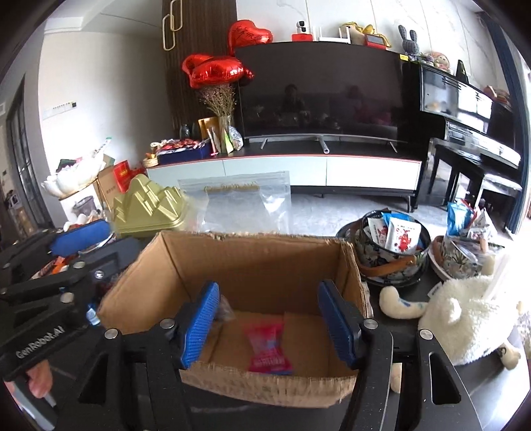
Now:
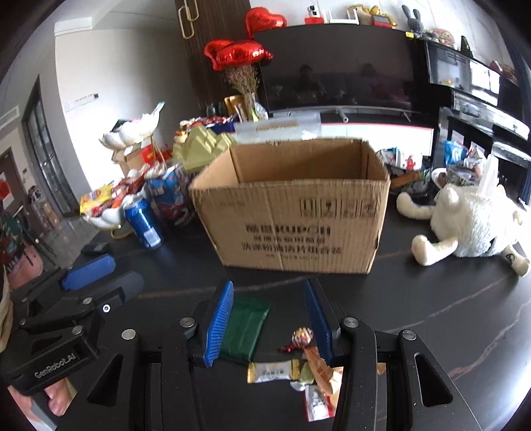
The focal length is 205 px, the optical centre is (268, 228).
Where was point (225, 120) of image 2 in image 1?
[196, 145]
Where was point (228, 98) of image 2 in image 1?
[202, 120]
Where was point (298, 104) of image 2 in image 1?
[276, 130]
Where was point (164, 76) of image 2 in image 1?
[145, 87]
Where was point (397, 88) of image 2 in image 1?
[383, 111]
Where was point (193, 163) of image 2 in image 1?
[133, 226]
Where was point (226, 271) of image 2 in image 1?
hidden
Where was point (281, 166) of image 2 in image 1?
[226, 266]
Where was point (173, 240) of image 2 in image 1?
hidden
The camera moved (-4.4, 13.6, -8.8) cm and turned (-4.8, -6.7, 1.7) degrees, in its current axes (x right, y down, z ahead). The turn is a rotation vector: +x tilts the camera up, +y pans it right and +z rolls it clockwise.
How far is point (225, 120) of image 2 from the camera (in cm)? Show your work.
Match in image 1: (196, 145)
Lens distortion: too large to triangulate
Estimated depth ≈ 134.1 cm
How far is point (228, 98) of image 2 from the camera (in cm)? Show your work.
Match in image 1: (202, 120)
Lens distortion: too large to triangulate
Estimated depth ≈ 140.1 cm
